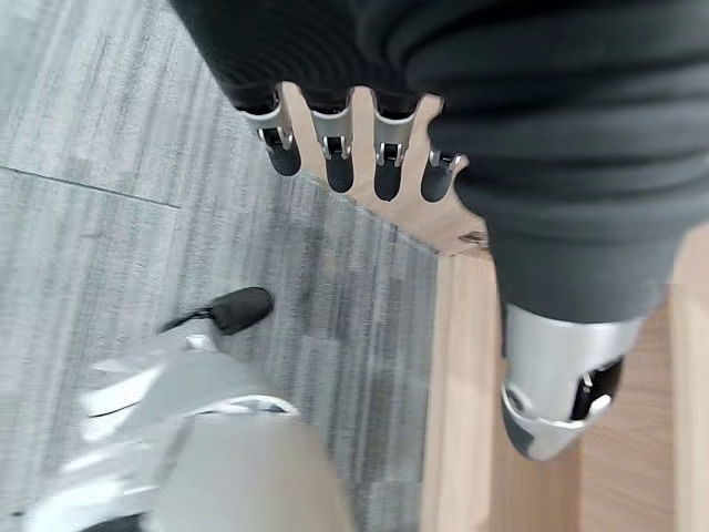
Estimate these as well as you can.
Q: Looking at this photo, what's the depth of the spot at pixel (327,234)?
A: Roughly 69.6 centimetres
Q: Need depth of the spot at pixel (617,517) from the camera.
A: Roughly 65.3 centimetres
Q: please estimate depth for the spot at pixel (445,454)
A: Roughly 65.3 centimetres
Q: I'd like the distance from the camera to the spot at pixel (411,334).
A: Roughly 73.8 centimetres
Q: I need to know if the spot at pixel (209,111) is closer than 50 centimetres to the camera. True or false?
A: False
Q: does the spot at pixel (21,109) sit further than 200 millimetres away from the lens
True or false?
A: True
